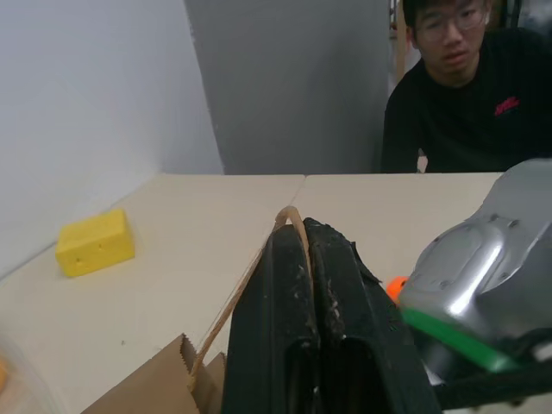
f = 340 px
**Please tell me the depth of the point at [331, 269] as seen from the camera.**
0.068 m

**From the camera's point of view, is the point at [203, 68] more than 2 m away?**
No

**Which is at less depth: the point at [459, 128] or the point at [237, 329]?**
The point at [237, 329]

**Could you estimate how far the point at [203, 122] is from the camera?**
0.971 m

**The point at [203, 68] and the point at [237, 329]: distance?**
0.973 m

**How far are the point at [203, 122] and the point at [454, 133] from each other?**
0.682 m

